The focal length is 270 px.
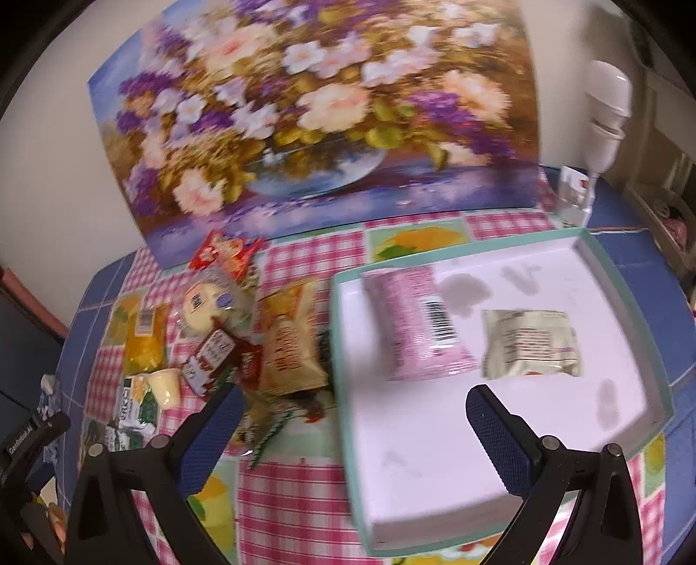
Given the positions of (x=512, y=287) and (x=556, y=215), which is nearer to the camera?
(x=512, y=287)

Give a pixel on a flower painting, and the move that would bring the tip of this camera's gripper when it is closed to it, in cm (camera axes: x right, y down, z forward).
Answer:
(313, 109), offset (-4.2, -24.5, 9.6)

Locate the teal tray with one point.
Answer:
(630,311)

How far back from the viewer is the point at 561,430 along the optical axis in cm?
14.5

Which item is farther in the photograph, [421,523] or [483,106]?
[483,106]

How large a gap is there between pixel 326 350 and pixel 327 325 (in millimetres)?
25

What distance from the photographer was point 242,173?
27.4 centimetres

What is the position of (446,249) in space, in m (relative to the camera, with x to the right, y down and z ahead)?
(0.085, -0.051, 0.229)

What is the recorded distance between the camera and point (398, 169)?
0.268m

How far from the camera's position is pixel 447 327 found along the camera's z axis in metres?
0.184

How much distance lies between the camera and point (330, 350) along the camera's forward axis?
0.768 feet

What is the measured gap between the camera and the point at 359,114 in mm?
228

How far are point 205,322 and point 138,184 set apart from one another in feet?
0.846

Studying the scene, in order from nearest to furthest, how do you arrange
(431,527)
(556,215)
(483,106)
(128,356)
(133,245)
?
(431,527)
(483,106)
(128,356)
(556,215)
(133,245)

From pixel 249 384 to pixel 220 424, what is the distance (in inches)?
5.99

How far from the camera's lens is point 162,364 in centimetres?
26.2

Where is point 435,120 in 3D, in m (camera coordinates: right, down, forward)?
(0.088, -0.198, 0.225)

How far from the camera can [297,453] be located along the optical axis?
0.620ft

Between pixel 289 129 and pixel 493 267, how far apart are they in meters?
0.260
